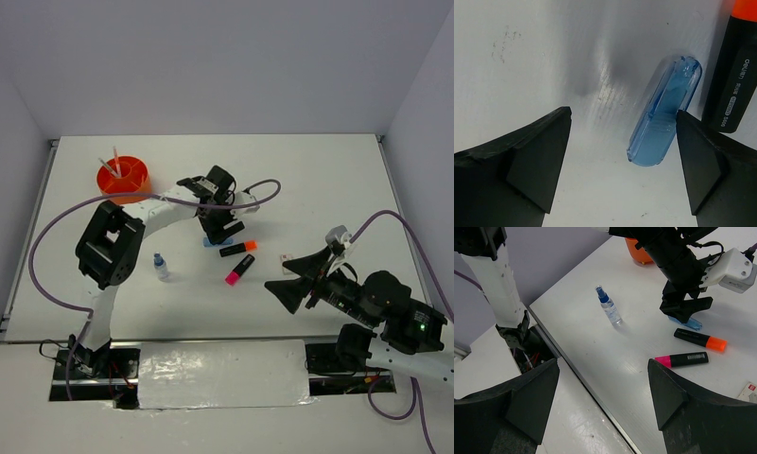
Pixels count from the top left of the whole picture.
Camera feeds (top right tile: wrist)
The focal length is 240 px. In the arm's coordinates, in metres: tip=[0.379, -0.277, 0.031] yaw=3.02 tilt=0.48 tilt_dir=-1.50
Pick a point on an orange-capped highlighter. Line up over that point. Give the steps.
Orange-capped highlighter: at (751, 44)
Where the gripper would land: (624, 104)
Offset right in the picture ≈ 0.069 m
Offset up in the picture ≈ 0.048 m
Picture right, in the arm's axes = (cos(yaw), sin(yaw)) = (cos(3.02), sin(3.02)) = (-0.993, 0.121)
Picture up, in the arm's axes = (-sin(yaw), cos(yaw)) = (-0.121, -0.993)
Move = offset right × picture right + offset up × picture up = 0.069 × (-0.993, 0.121) + 0.048 × (-0.121, -0.993) = (-0.074, -0.039) m
New position = tip + move = (0.379, -0.277) + (-0.074, -0.039) = (0.305, -0.316) m
Length of the move = √((-0.074)² + (-0.039)²) = 0.084 m
Lined up before the move (within 0.02 m)? 0.084 ≥ 0.02, so no
